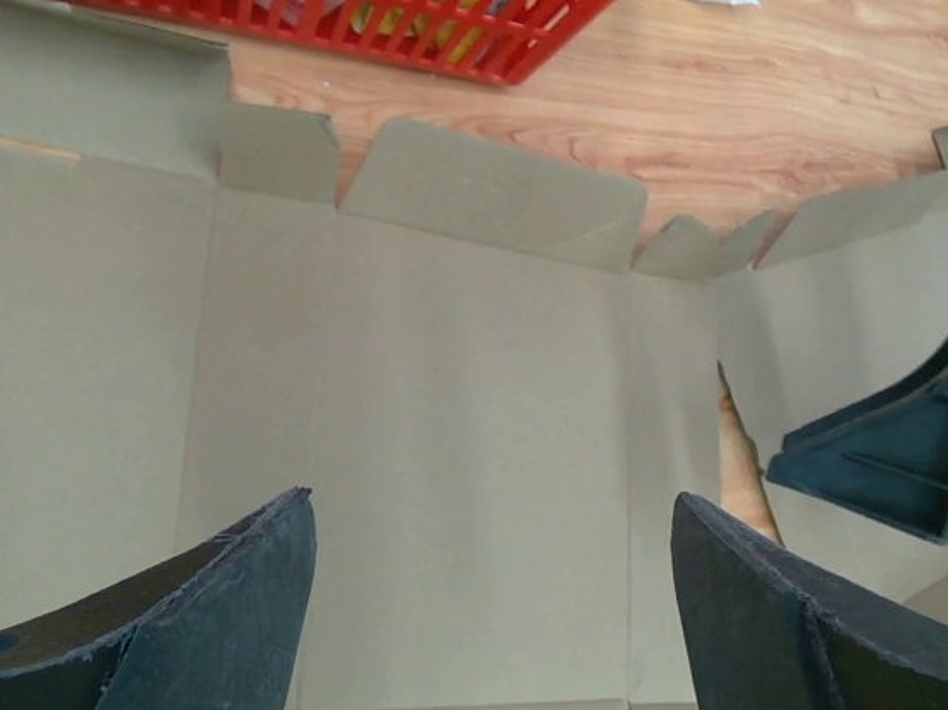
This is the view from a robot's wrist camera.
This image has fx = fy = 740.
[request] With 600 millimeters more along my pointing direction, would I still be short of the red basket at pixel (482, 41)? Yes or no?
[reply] No
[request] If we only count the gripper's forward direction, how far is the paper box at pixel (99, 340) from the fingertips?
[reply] 15.8 centimeters
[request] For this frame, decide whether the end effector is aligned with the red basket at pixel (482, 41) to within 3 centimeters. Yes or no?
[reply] No
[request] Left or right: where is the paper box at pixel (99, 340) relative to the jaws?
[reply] Left
